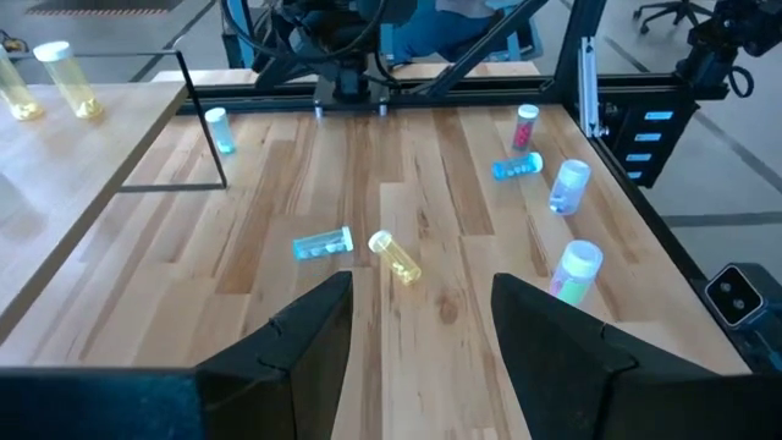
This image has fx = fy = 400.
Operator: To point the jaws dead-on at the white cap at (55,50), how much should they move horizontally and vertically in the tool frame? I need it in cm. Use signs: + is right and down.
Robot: (-30.1, -8.0)
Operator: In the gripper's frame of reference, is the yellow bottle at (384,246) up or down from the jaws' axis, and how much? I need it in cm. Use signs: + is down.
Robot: 11.2
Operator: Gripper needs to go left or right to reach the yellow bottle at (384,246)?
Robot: left
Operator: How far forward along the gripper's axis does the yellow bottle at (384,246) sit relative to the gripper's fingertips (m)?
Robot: 0.293
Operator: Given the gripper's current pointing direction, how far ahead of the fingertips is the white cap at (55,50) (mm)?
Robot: 268
